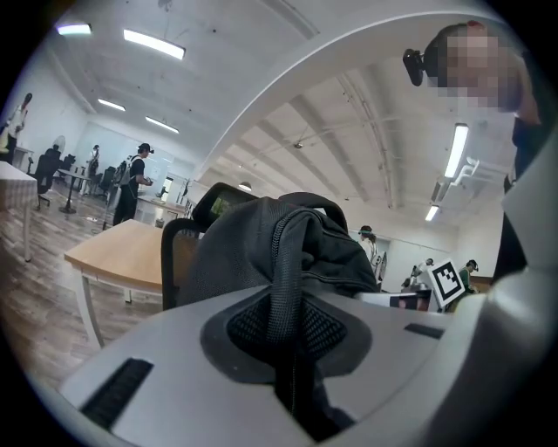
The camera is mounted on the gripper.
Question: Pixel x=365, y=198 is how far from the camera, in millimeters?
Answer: 5391 millimeters

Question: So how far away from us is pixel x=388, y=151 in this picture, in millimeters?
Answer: 2252 millimeters

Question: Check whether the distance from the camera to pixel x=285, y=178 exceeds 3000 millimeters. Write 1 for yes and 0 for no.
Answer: 1

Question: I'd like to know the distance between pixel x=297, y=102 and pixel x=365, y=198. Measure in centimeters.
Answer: 496.4 centimeters

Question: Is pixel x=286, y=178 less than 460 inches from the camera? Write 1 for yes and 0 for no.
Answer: 1

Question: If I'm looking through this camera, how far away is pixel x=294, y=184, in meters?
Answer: 6.790 meters

